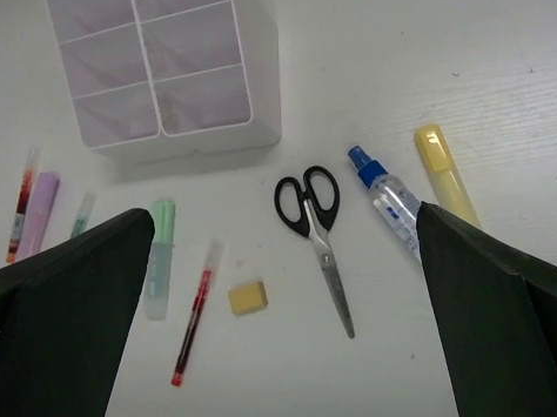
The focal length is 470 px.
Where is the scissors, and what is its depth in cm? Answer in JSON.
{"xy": [314, 223], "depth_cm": 43.9}
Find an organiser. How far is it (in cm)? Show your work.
Location: (168, 47)
Endpoints: (69, 86), (277, 32)
Span in pixels = sqrt((277 - 69)**2 + (86 - 32)**2) = 215 px
True span ~ 21.8 cm
Distance = focal length * true span / span in pixels = 470 * 21.8 / 215 = 47.7 cm
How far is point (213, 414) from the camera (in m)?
0.429
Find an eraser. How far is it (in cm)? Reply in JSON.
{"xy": [248, 300], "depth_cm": 43.3}
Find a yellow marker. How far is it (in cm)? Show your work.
Location: (450, 189)
Endpoints: (433, 184), (459, 174)
Span in pixels = sqrt((459 - 433)**2 + (184 - 174)**2) = 28 px
True span ~ 2.4 cm
Distance = focal length * true span / span in pixels = 470 * 2.4 / 28 = 40.3 cm
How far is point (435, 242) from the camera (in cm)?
13.1
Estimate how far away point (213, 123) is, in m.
0.491
